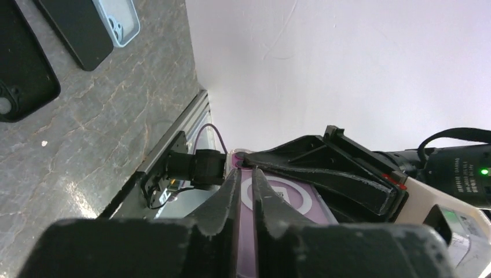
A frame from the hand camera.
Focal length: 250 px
1. the light blue case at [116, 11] less than 0.5 metres from the end effector fingertips
Yes.
2. How far left or right of the fingertips is the black phone, in m?
Left 0.217 metres.
3. Along the direction of approach, how far does the black phone lie ahead of the tips, in m?
Approx. 0.234 metres.
